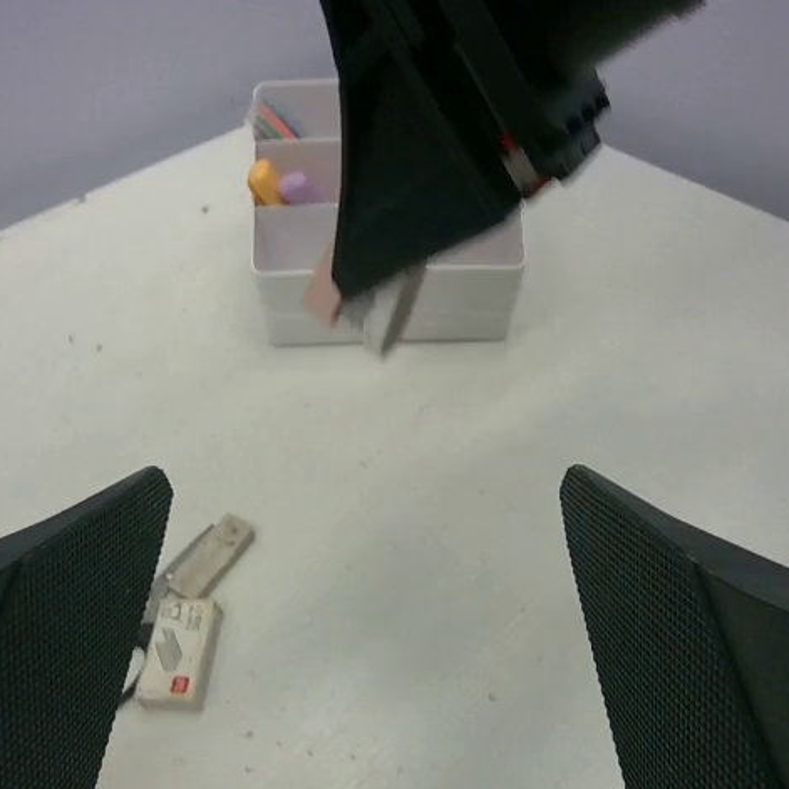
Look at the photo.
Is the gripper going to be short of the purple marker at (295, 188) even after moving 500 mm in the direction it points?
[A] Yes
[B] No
[B]
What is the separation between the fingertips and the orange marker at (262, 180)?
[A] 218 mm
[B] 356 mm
[B]
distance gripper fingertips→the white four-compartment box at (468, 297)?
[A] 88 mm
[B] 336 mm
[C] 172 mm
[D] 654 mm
[B]
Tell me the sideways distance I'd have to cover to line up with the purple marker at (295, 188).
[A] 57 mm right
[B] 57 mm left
[B]
